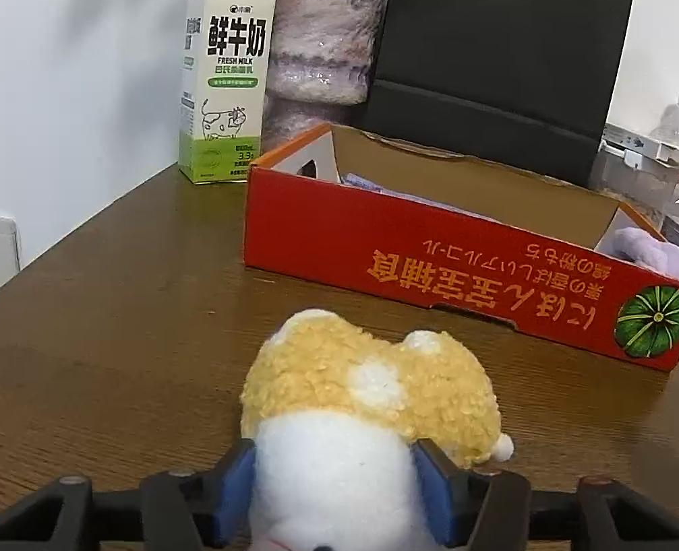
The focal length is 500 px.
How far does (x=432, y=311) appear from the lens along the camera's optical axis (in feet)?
1.071

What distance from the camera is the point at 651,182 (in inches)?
19.35

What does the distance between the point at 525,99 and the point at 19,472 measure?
0.525 meters

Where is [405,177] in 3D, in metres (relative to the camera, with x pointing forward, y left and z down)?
(0.516, -0.068, -0.103)

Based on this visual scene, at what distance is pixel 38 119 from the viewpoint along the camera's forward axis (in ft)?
2.129

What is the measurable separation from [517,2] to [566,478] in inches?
17.86

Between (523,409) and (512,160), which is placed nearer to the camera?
(523,409)

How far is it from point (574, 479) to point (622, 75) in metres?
0.566

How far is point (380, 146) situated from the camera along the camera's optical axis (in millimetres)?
508

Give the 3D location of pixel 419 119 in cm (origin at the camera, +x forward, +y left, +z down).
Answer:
(50.3, -8.2, -16.3)

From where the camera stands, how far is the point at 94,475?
0.550ft

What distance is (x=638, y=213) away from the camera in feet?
1.407

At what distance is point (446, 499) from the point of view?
104 mm

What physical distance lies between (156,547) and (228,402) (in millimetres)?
155

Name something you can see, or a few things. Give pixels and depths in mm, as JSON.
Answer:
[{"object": "red box", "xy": [441, 260], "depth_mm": 309}, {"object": "counter", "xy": [71, 347], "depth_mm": 236}, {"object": "plush toy", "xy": [367, 416], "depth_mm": 140}]

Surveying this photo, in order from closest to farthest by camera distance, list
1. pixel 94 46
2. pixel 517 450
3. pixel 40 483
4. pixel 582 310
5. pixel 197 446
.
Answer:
pixel 40 483
pixel 197 446
pixel 517 450
pixel 582 310
pixel 94 46

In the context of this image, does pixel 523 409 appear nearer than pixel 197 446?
No

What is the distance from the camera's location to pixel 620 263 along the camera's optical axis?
28.2cm
